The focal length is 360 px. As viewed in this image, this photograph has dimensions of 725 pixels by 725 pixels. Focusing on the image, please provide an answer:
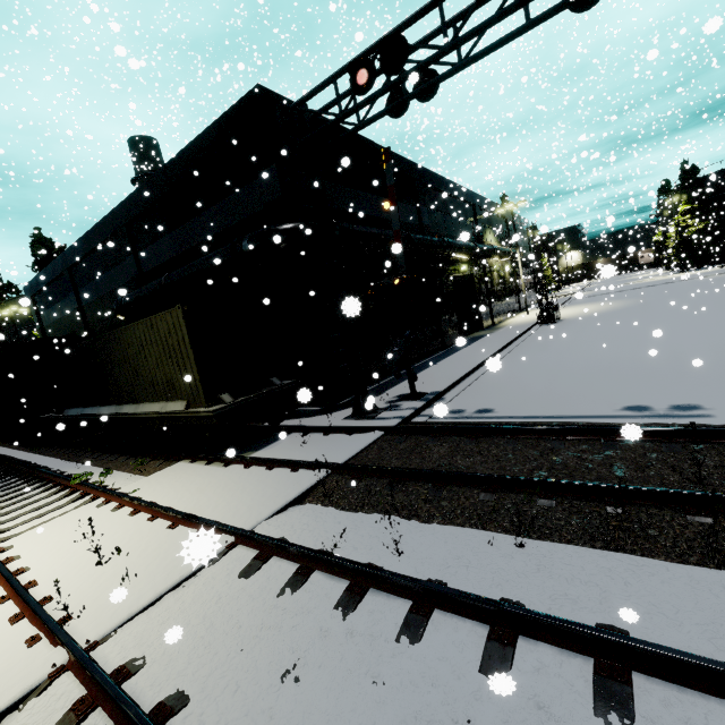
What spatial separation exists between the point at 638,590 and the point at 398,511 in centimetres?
297

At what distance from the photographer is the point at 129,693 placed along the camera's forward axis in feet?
10.9

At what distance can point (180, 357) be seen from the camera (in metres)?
9.43

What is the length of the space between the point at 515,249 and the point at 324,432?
1257 inches

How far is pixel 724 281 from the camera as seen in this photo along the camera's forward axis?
2916 cm

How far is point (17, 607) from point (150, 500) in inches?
114

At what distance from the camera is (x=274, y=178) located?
12227 mm

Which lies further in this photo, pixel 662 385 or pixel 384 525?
pixel 662 385

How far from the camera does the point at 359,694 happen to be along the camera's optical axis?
2920mm

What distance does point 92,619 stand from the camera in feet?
14.4

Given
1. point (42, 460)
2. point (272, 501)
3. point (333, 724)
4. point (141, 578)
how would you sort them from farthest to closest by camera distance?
point (42, 460) → point (272, 501) → point (141, 578) → point (333, 724)

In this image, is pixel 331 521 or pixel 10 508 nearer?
pixel 331 521

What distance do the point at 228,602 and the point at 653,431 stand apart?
6.93 meters

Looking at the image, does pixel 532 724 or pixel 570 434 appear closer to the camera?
pixel 532 724

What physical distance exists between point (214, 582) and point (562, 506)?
4.69m

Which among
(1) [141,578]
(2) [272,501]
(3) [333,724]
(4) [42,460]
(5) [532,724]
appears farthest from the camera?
(4) [42,460]

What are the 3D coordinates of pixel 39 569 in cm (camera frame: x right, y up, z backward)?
(-525, -335, -588)

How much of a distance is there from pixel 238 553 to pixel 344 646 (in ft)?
8.01

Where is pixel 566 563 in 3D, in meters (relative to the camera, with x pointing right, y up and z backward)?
(2.20, -2.16, -3.90)

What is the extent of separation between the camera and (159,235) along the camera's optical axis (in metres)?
17.2

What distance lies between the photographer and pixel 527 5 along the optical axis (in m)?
7.01

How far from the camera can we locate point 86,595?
490cm

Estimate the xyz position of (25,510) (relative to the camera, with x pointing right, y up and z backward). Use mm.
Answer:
(-8440, -3702, -9078)
